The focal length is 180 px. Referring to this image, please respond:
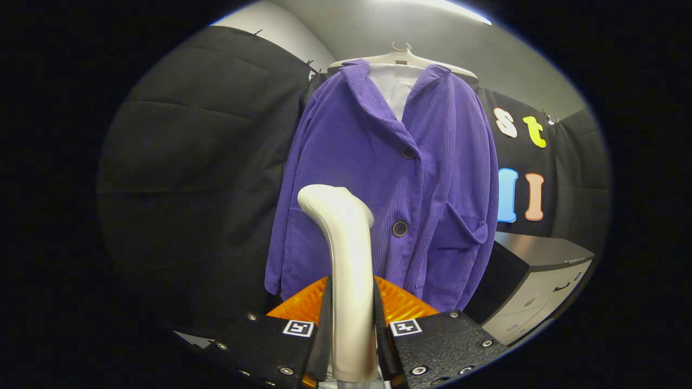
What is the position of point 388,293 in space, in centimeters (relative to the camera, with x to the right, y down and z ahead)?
(2.6, 7.5, 10.8)

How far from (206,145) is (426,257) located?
77.7cm

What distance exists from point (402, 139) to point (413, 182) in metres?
0.071

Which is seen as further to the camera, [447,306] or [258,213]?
[258,213]

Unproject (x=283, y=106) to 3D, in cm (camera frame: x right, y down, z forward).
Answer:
(-36.4, -57.3, 75.9)

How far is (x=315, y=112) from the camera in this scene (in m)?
0.283

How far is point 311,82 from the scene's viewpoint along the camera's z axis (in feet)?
3.001

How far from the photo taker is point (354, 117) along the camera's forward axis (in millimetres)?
252

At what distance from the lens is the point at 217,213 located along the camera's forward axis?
56.1 centimetres

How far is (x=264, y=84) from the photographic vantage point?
0.624m

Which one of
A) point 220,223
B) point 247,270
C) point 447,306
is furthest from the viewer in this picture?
point 247,270

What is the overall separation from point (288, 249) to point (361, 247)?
20.0 centimetres

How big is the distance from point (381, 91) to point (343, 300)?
368 mm

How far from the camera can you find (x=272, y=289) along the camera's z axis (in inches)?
11.19

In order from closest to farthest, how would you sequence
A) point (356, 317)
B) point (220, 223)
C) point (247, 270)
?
point (356, 317) → point (220, 223) → point (247, 270)

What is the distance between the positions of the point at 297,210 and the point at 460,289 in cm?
30.4

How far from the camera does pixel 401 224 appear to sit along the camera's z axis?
0.225 meters

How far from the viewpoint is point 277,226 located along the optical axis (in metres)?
0.297

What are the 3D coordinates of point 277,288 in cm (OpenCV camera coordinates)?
(-14.6, 19.7, 28.6)

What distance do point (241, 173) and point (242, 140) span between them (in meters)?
0.163

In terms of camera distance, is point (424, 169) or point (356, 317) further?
point (424, 169)

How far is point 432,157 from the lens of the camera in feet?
0.741

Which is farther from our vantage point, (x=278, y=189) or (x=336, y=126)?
(x=278, y=189)
